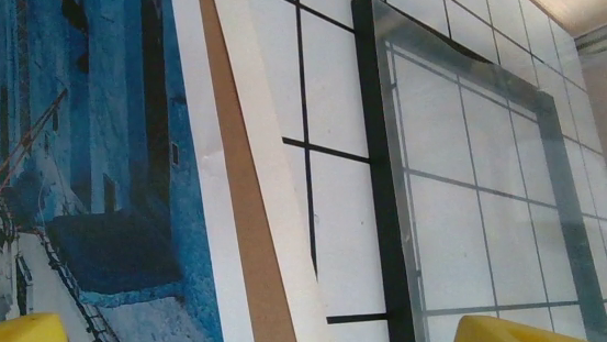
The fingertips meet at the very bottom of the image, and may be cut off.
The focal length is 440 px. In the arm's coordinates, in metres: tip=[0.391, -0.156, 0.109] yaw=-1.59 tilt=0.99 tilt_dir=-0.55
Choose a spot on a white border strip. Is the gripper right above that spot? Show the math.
White border strip: pixel (197, 129)
Where the gripper would land: (105, 332)
Error right in the image ~ 0.034 m
Error up in the image ~ 0.095 m
Image right, in the arm's axes = (cos(yaw), sin(yaw)) = (cos(-1.59), sin(-1.59)) = (-0.019, -1.000)
Image up, in the arm's axes = (-sin(yaw), cos(yaw)) = (1.000, -0.019)
Move = error right * image right + error up * image up = 0.034 * (-0.019, -1.000) + 0.095 * (1.000, -0.019) = (0.094, -0.036) m
New position = tip + move = (0.391, -0.156) + (0.094, -0.036) = (0.485, -0.192) m
Distance to move = sqrt(0.094**2 + (-0.036)**2) = 0.101 m
Lined up (within 0.02 m)? 0.101 >= 0.02, so no
